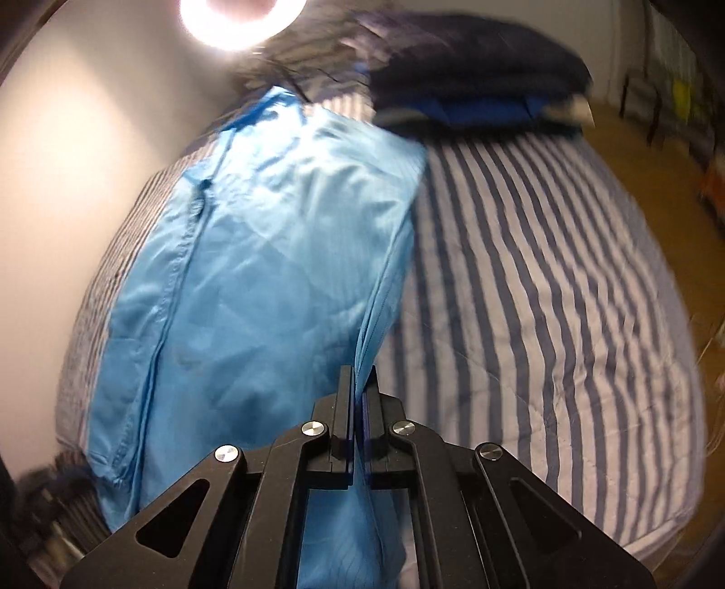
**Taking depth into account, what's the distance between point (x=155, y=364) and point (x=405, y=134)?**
37.8 cm

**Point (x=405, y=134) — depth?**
30.1 cm

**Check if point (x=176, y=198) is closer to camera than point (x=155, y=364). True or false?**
False

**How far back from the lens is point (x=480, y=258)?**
18.6 cm

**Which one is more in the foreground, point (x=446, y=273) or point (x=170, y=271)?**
Point (x=446, y=273)

